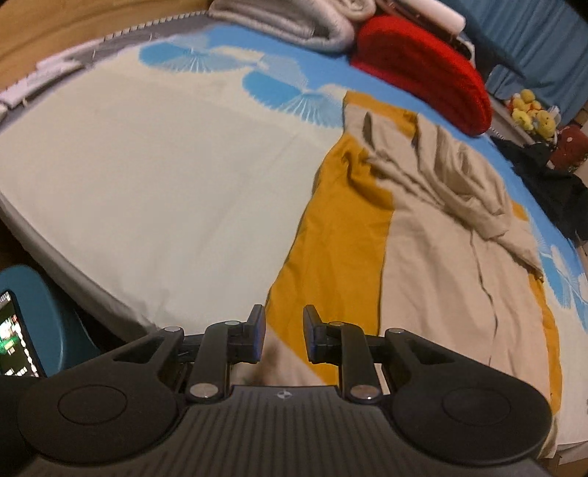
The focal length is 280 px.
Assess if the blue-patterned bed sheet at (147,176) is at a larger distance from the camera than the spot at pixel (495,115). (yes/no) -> no
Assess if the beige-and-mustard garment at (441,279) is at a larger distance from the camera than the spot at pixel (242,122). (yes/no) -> no
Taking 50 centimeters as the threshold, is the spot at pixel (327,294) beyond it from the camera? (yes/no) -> no
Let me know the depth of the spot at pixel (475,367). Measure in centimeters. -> 6.1
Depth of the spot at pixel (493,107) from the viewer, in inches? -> 41.0
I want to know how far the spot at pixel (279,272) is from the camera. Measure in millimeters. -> 288
